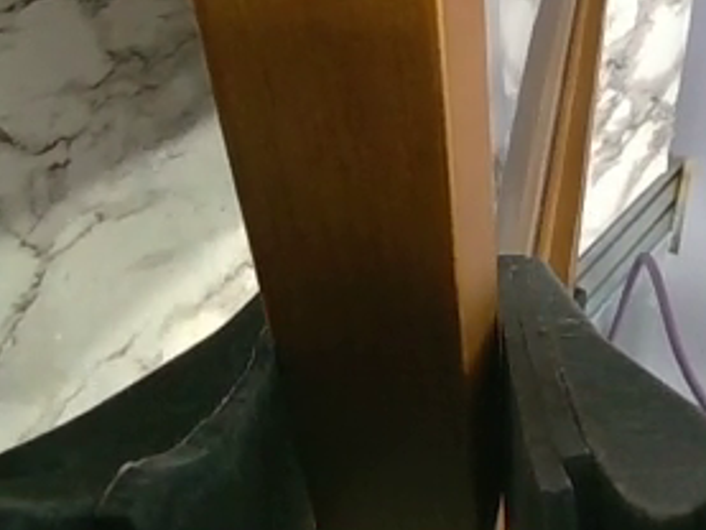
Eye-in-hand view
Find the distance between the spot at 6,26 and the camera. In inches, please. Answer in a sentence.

That's 9.9in.

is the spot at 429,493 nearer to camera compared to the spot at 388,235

No

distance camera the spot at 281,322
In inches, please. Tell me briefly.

4.0in from the camera.

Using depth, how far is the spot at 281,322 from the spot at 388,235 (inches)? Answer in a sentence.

It comes to 0.7in.

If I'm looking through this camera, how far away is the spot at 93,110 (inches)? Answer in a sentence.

That's 11.1in.

